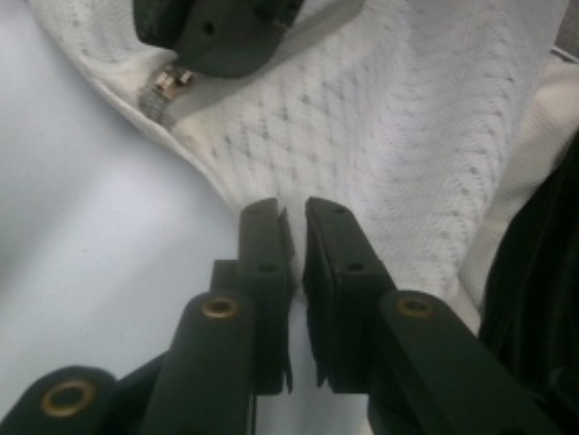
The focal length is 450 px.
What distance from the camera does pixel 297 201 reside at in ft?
0.356

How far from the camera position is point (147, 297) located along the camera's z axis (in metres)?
0.105

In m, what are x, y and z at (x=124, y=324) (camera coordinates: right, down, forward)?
(-0.039, 0.025, 0.102)

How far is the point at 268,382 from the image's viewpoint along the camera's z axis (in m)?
0.070

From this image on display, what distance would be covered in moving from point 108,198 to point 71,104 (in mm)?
32

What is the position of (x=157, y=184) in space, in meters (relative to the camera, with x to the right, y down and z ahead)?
(-0.035, -0.009, 0.116)

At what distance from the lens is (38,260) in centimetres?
10.2

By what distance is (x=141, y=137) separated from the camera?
0.393 ft

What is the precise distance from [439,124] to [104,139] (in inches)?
3.89

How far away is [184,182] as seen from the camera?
4.45 inches

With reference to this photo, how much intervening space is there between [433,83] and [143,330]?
117 millimetres

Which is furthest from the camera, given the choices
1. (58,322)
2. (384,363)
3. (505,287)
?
(505,287)

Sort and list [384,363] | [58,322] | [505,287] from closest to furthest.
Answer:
[384,363], [58,322], [505,287]

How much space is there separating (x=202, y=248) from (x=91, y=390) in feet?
0.204

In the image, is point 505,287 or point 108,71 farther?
point 505,287

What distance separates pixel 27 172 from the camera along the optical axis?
0.109m

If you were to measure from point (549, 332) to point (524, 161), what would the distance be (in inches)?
4.37

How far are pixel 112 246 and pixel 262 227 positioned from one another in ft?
0.149

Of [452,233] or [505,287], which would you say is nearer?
[452,233]

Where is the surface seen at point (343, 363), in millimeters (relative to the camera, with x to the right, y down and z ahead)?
(8, 23, 72)

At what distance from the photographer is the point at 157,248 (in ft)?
0.360

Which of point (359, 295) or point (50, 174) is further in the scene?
point (50, 174)

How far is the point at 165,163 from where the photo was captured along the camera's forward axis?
118mm
